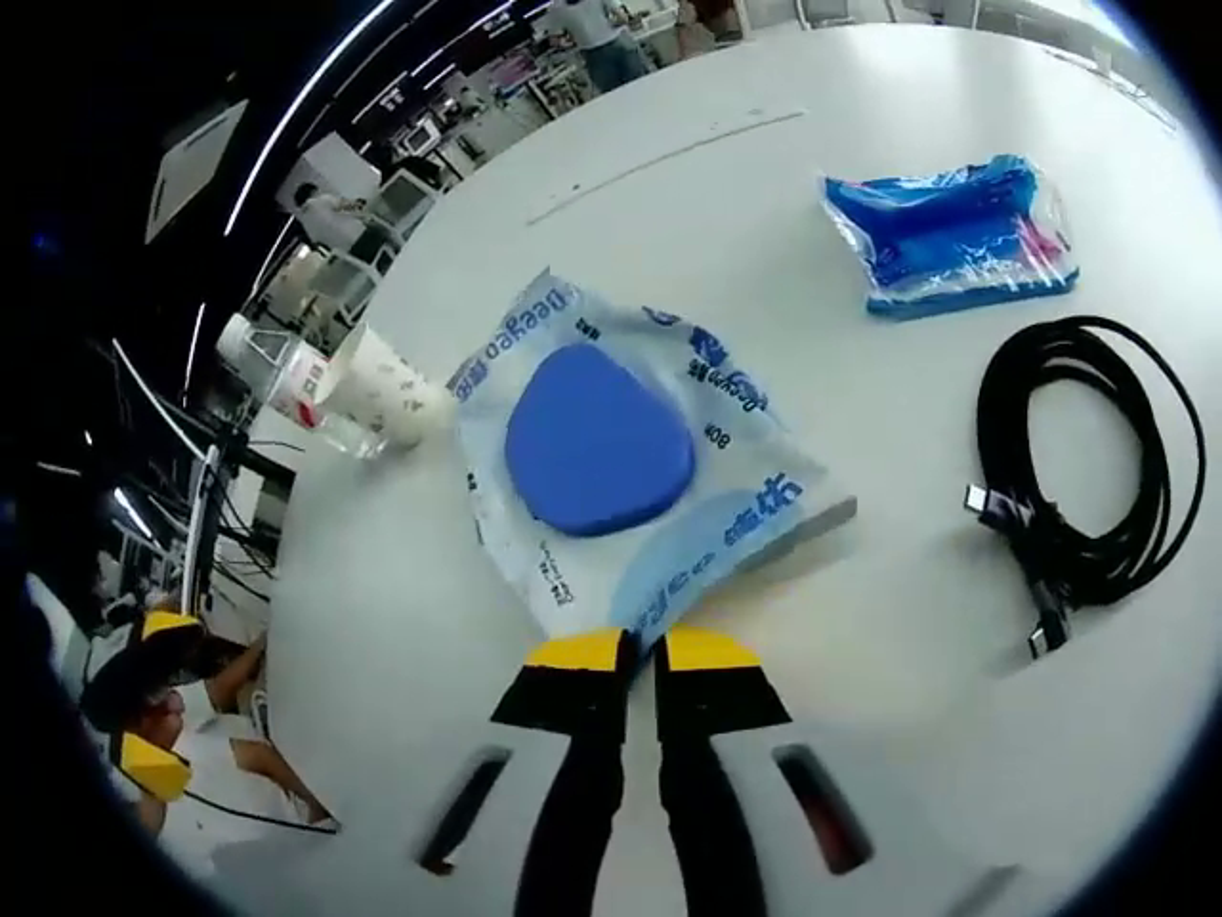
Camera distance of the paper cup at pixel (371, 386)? 21.3 centimeters
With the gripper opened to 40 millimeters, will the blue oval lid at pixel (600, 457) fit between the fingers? nope
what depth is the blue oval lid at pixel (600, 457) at 15.6 centimeters
